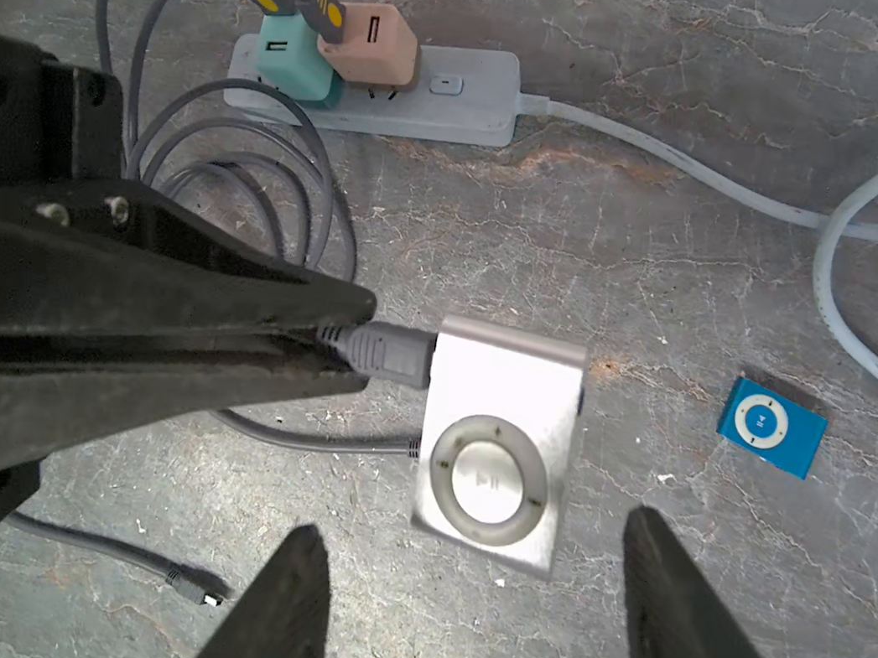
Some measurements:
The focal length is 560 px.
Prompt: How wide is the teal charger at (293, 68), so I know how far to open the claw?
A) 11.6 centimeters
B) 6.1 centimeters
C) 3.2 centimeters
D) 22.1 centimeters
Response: C) 3.2 centimeters

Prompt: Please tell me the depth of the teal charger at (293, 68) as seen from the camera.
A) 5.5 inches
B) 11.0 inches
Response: B) 11.0 inches

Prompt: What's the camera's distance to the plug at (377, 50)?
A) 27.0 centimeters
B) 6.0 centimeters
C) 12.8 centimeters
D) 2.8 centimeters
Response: A) 27.0 centimeters

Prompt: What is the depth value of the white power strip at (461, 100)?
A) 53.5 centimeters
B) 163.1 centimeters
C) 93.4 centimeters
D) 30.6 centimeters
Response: D) 30.6 centimeters

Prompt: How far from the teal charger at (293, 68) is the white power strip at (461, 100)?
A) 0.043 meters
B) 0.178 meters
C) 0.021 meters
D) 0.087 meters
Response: D) 0.087 meters

